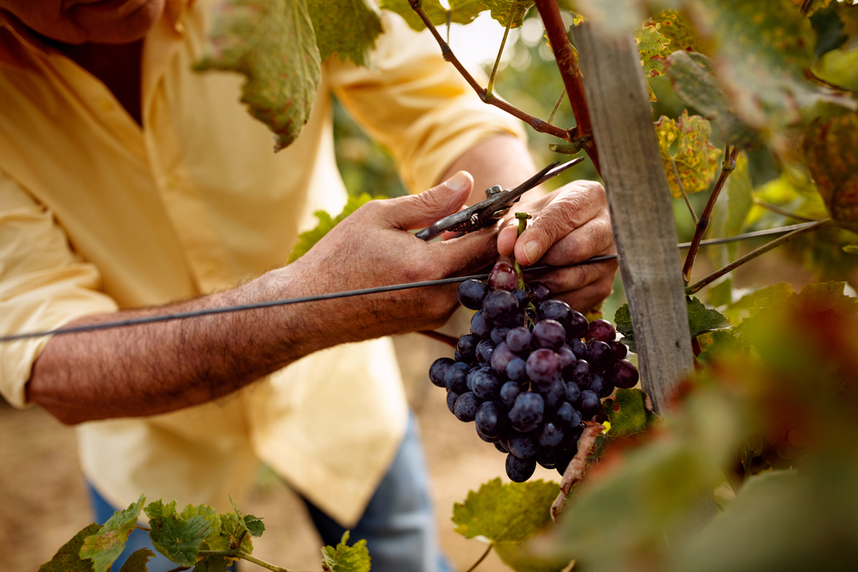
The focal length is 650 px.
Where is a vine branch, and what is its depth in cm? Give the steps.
Location: (754, 255)
Edges: (685, 291), (830, 219)
Size in the image = sqrt((830 - 685)^2 + (291 - 219)^2) = 162 px
Physical size ≈ 12.5 cm
Distance from the camera = focal length * physical size / size in the image = 650 * 12.5 / 162 = 50.2 cm
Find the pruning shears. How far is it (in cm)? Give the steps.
Location: (492, 205)
Edges: (423, 239), (583, 157)
Size in the image = sqrt((583 - 423)^2 + (239 - 157)^2) = 180 px
Physical size ≈ 16.4 cm
Distance from the camera = focal length * physical size / size in the image = 650 * 16.4 / 180 = 59.2 cm
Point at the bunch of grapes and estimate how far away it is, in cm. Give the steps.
Location: (530, 370)
Edges: (492, 269), (564, 468)
Size in the image = sqrt((564 - 492)^2 + (468 - 269)^2) = 212 px
Physical size ≈ 15.9 cm
Distance from the camera = focal length * physical size / size in the image = 650 * 15.9 / 212 = 48.8 cm
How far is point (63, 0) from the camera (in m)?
0.847
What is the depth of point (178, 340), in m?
0.854
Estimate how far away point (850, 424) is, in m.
0.303
